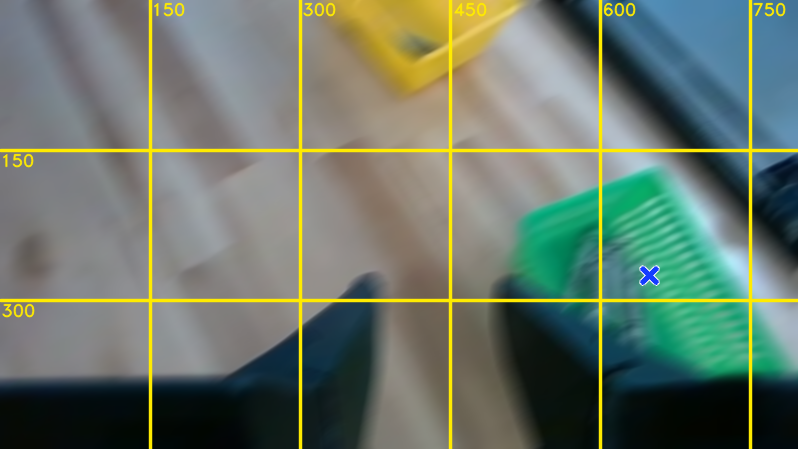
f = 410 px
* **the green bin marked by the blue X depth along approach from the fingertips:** 17 centimeters
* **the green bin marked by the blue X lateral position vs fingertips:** Right by 17 centimeters
